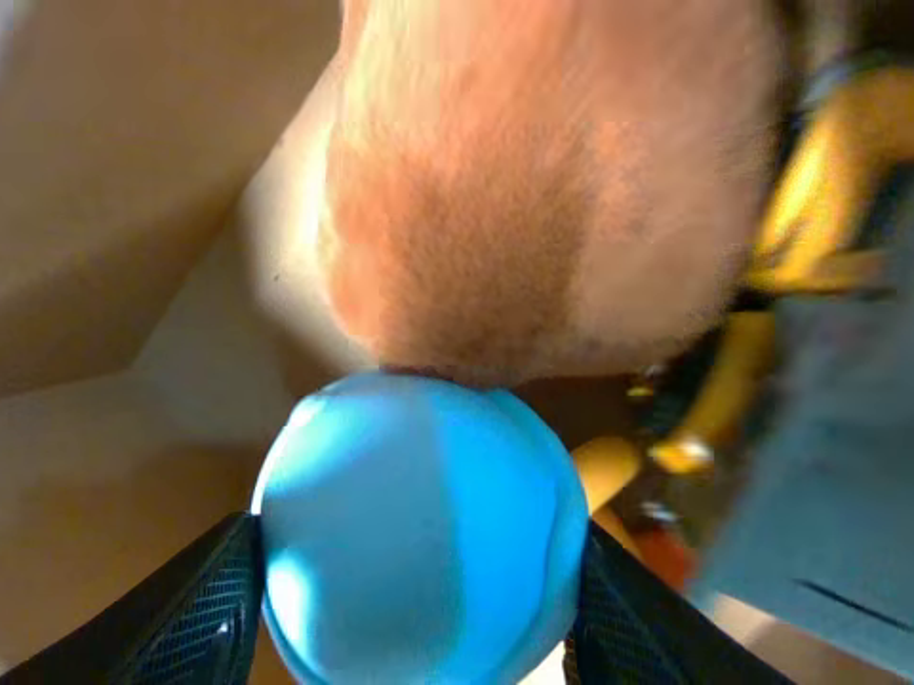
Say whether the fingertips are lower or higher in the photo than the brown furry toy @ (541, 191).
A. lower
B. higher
A. lower
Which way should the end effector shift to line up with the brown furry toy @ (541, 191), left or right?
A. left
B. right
B. right
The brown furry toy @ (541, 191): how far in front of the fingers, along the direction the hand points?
1.5 cm
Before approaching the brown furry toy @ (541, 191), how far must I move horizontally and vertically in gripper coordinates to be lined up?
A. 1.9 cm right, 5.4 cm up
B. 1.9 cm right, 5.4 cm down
A. 1.9 cm right, 5.4 cm up
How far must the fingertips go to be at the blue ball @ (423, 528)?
1.2 cm
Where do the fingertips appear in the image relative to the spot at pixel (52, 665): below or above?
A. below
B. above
B. above
